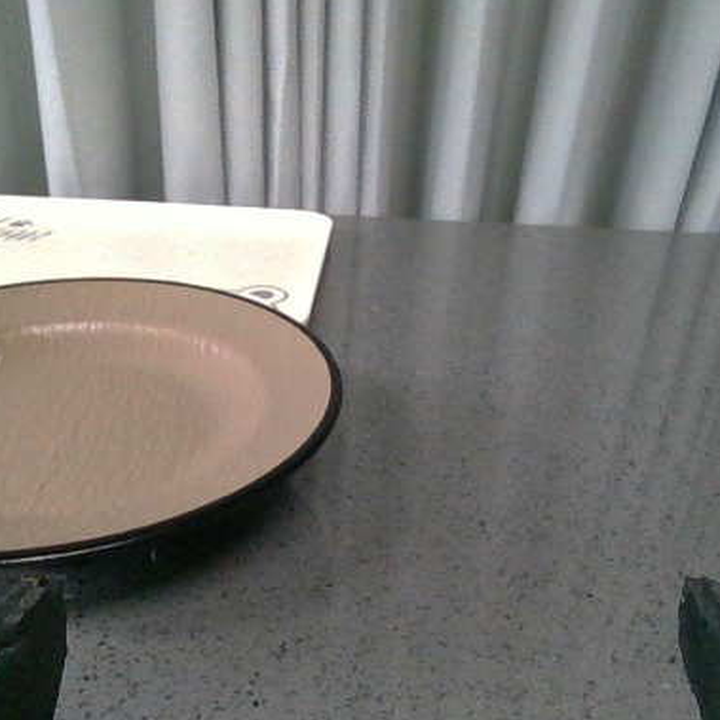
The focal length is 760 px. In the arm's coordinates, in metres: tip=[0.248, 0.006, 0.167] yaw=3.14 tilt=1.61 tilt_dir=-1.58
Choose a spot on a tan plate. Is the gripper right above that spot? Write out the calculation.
Tan plate: at (0, 411)
Going straight down, the gripper lands: below the picture
Gap right in the picture ≈ -0.139 m
Gap up in the picture ≈ 0.218 m
Picture right, in the arm's axes = (cos(yaw), sin(yaw)) = (cos(3.14), sin(3.14)) = (-1.000, 0.002)
Picture up, in the arm's axes = (-sin(yaw), cos(yaw)) = (-0.002, -1.000)
Move = gap right * picture right + gap up * picture up = -0.139 * (-1.000, 0.002) + 0.218 * (-0.002, -1.000) = (0.139, -0.218) m
Goal = tip + move = (0.248, 0.006) + (0.139, -0.218) = (0.387, -0.212) m
Length of the move = sqrt(0.139^2 + (-0.218)^2) = 0.259 m
Lined up (within 0.02 m)? 0.259 >= 0.02, so no
